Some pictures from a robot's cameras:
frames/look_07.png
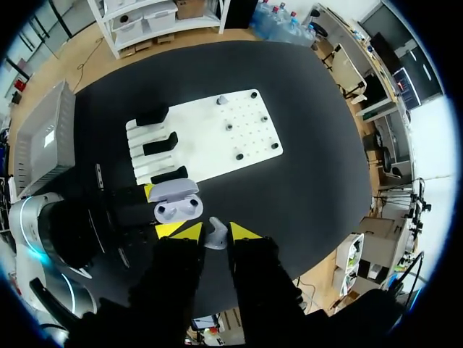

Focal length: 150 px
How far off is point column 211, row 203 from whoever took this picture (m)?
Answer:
0.276 m
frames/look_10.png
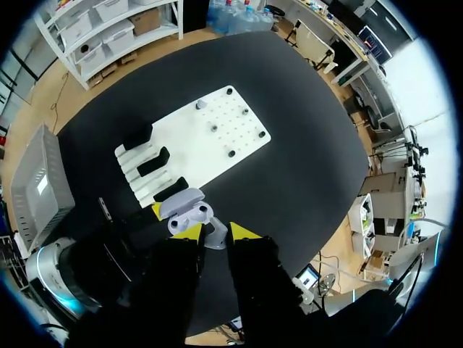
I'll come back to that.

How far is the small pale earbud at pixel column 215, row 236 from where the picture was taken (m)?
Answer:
0.100 m
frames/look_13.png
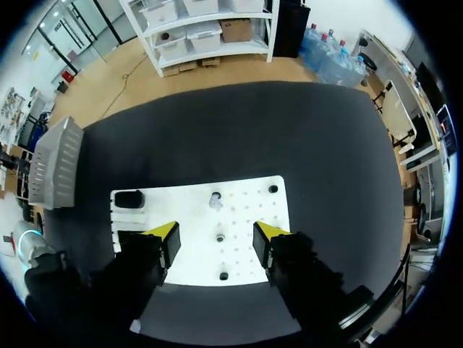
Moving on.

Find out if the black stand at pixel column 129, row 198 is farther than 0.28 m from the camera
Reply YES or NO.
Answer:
NO
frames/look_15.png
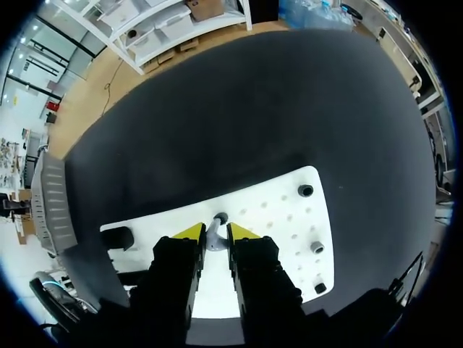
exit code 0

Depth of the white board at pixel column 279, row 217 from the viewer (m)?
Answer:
0.128 m
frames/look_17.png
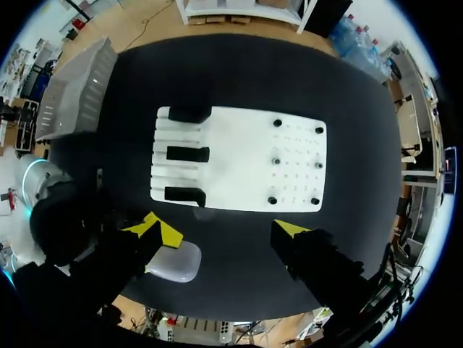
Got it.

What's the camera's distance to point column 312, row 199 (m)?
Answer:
0.223 m
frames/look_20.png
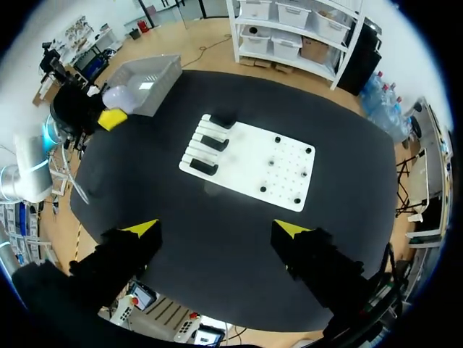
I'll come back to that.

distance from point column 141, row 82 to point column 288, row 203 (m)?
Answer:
0.668 m
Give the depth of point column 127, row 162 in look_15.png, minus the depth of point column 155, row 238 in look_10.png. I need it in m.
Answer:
-0.077 m
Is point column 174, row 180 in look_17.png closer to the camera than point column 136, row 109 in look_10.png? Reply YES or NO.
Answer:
YES
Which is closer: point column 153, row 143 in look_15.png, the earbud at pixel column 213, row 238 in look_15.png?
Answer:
The earbud at pixel column 213, row 238 in look_15.png
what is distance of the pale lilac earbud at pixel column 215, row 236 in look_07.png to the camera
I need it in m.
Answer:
0.094 m
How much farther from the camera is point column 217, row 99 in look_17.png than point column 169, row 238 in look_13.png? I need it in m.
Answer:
0.151 m
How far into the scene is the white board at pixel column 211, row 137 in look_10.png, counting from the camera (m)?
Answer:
0.292 m
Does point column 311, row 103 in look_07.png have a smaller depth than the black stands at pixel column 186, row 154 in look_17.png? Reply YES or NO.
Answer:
NO
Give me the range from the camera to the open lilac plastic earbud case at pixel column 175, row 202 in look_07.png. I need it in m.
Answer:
0.140 m
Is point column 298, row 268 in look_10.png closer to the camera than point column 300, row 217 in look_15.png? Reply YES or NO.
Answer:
NO
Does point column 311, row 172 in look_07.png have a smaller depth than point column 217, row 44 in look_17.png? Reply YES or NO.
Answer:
NO
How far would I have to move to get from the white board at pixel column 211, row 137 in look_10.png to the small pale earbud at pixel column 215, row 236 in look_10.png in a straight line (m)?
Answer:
0.220 m
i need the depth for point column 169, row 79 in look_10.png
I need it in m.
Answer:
0.301 m
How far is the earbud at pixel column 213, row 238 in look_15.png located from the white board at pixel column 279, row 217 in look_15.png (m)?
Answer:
0.066 m
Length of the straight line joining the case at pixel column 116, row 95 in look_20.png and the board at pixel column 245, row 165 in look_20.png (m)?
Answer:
0.276 m
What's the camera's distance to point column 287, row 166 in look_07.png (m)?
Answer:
0.307 m
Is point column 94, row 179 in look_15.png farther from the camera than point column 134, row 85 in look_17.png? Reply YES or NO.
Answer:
NO
